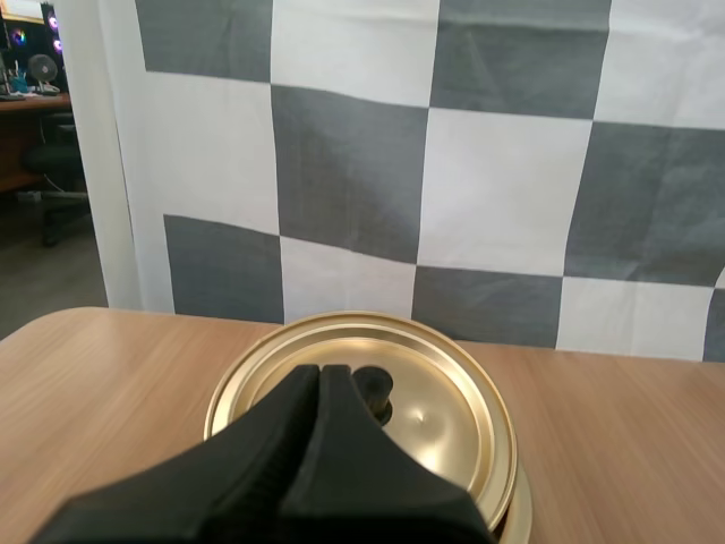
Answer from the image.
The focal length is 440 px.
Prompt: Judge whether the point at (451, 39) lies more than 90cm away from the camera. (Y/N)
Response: N.

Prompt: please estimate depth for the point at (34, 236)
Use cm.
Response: Roughly 264.0cm.

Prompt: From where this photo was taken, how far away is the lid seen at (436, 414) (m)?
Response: Roughly 0.260m from the viewpoint.

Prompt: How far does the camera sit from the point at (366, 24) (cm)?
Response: That's 41.0cm.

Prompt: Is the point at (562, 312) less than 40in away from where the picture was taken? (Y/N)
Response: Y.

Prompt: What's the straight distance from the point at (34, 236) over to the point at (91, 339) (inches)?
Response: About 111.7in.

